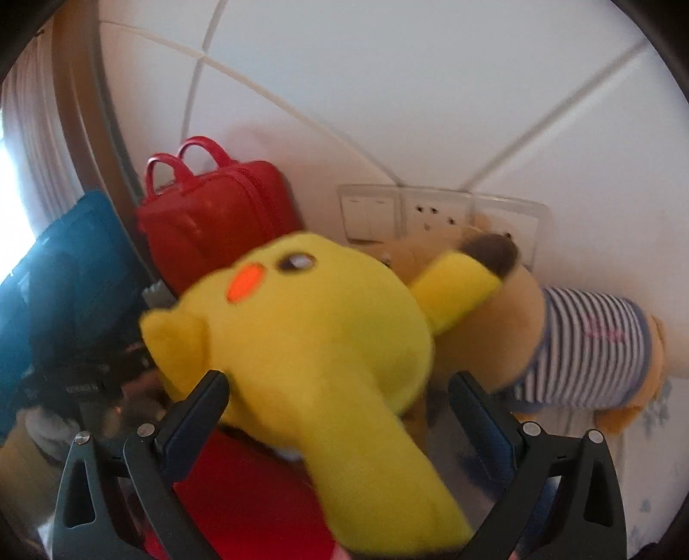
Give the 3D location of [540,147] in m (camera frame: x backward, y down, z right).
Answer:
(-0.178, -0.145, 0.202)

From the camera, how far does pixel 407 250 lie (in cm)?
22.4

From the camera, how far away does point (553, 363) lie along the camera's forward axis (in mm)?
175

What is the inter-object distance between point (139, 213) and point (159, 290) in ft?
0.499

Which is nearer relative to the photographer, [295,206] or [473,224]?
[473,224]

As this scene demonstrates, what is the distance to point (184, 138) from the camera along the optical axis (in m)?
0.388

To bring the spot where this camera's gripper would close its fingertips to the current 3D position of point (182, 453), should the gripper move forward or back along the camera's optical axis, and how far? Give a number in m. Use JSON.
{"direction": "back", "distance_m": 0.065}

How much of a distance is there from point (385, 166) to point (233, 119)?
24.9 cm

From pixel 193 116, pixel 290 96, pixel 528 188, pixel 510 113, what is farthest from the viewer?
pixel 193 116

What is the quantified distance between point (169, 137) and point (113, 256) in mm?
291

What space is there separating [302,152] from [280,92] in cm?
9.3

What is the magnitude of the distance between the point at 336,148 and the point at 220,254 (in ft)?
0.631

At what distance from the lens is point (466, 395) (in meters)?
0.091

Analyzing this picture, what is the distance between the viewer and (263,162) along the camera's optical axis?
306 mm

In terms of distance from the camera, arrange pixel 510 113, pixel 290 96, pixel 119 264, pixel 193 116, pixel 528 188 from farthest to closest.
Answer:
pixel 193 116
pixel 119 264
pixel 290 96
pixel 528 188
pixel 510 113

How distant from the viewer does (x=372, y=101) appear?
0.234 meters

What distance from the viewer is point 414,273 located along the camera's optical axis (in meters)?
0.212

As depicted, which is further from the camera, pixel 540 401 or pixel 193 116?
pixel 193 116

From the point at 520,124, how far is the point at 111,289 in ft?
1.836

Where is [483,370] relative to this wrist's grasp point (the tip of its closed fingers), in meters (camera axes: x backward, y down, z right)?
(-0.063, 0.028, 0.120)

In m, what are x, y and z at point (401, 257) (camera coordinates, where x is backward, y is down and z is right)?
(-0.223, -0.031, 0.054)

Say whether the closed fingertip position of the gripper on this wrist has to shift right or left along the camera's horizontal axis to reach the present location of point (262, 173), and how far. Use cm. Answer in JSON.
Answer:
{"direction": "left", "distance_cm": 9.4}

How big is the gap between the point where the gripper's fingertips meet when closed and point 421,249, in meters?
0.134

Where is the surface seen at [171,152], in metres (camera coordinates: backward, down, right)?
(-0.428, -0.302, -0.362)

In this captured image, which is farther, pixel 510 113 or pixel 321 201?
pixel 321 201

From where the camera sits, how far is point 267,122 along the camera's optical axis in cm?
30.5

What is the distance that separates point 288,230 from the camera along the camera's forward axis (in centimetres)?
33.9
